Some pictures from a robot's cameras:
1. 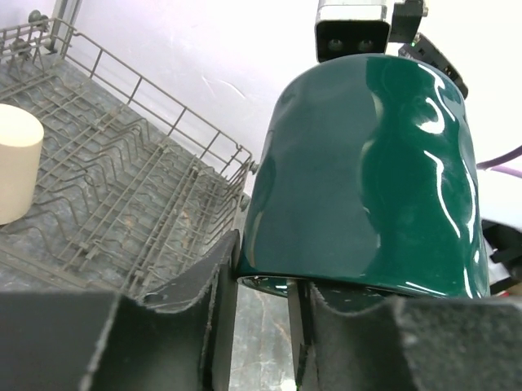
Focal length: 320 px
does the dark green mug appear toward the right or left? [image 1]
Right
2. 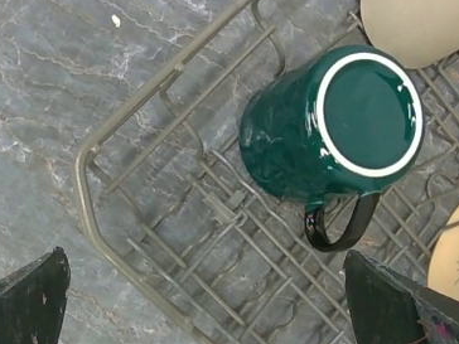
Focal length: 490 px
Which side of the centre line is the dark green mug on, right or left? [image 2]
Right
